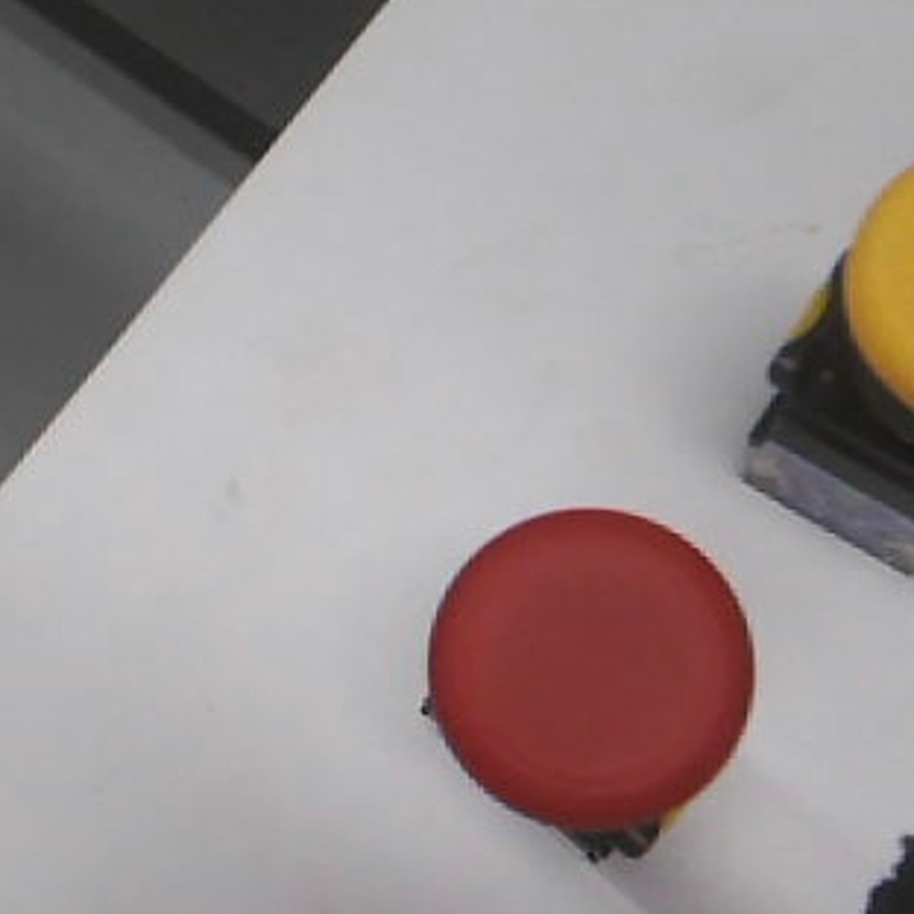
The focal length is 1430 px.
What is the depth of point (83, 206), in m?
1.109
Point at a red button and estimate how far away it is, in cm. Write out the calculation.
Pixel: (593, 645)
Edges: (429, 670), (751, 670)
Span in the image = 751 - 429 = 322 px
Actual span ~ 3.8 cm
Depth = focal length * actual span / span in the image = 1430 * 3.8 / 322 = 16.9 cm
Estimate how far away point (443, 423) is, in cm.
25.4
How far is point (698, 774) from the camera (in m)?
0.167
